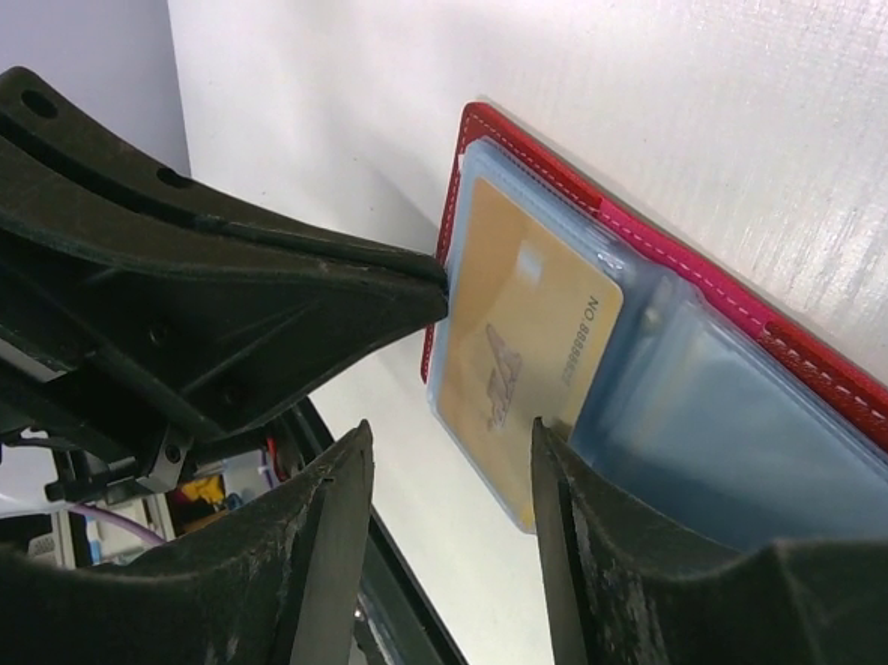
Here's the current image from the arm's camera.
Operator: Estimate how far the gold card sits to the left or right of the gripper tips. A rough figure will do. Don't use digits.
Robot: right: two centimetres
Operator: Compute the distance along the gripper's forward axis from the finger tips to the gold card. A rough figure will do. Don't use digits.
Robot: two centimetres
